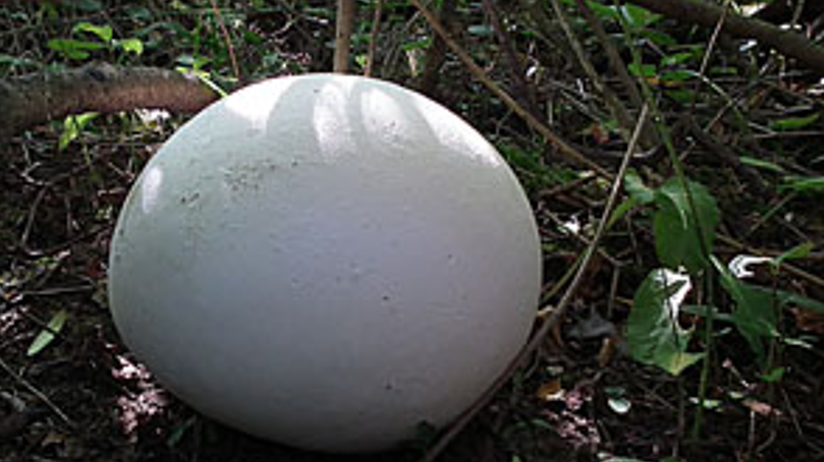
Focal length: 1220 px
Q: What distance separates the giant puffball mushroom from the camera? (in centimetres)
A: 75.2
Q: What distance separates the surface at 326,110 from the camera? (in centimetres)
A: 80.3
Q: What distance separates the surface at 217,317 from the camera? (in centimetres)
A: 76.6
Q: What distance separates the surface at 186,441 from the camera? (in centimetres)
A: 84.5
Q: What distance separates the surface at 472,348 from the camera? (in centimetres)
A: 78.6
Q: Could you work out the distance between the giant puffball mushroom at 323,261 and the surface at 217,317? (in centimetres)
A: 7.7
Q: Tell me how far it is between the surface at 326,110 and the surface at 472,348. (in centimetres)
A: 18.3
